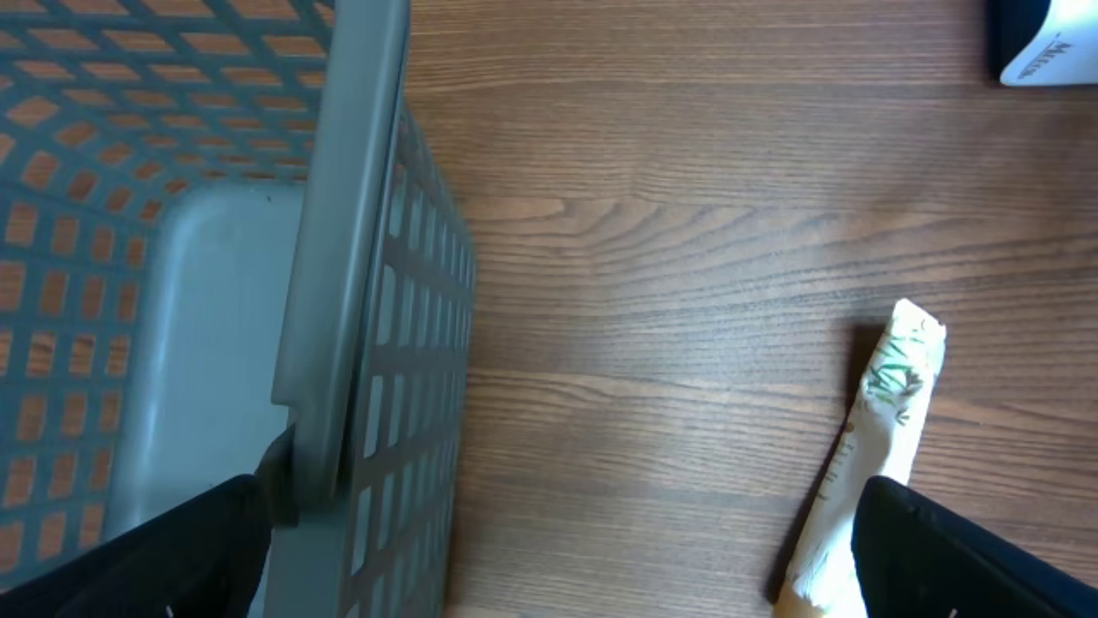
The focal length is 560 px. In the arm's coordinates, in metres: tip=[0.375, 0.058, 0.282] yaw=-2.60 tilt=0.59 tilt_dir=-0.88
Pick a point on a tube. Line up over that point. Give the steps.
Tube: at (879, 445)
Where the gripper would land: (589, 413)
Gap right in the image: about 0.176 m
Gap up in the image: about -0.015 m
Image right, in the arm's axes = (cos(yaw), sin(yaw)) = (cos(-2.60), sin(-2.60)) = (-0.857, -0.516)
Image up, in the arm's axes = (-sin(yaw), cos(yaw)) = (0.516, -0.857)
Move = gap right * image right + gap up * image up = 0.176 * (-0.857, -0.516) + (-0.015) * (0.516, -0.857) = (-0.159, -0.078) m
New position = tip + move = (0.375, 0.058) + (-0.159, -0.078) = (0.216, -0.020) m
Distance to move = sqrt((-0.159)^2 + (-0.078)^2) = 0.177 m
Already lined up (within 0.02 m)? 0.177 >= 0.02, so no
